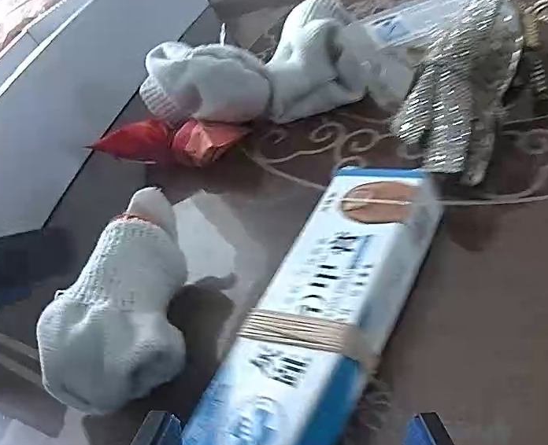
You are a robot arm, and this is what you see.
[INFO] which nearer pixel (54, 412) vs pixel (71, 218): Pixel (54, 412).
[INFO] which nearer pixel (46, 444) vs pixel (228, 114): Pixel (46, 444).
[INFO] which nearer pixel (533, 404) vs pixel (347, 431): Pixel (533, 404).
[INFO] depth at pixel (19, 96): 34.7cm.
[INFO] est. distance pixel (347, 431) to pixel (533, 404): 6.4cm.
[INFO] pixel (228, 114) to pixel (71, 218) dist: 15.8cm.
